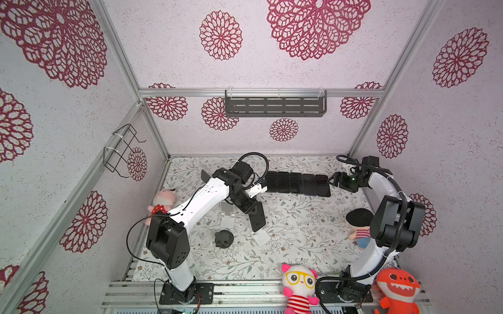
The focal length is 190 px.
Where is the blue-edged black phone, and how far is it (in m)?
(309, 183), 1.104 m
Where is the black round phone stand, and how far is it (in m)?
(224, 239), 0.851 m
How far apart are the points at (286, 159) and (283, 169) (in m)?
0.09
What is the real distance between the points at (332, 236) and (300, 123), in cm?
62.7
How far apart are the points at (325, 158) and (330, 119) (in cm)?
25.0
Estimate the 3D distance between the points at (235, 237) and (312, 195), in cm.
46.1
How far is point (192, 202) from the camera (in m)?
0.51
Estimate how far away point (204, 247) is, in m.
0.88
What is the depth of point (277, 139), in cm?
121.1
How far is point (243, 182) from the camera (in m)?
0.70
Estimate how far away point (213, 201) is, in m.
0.55
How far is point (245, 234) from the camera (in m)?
0.91
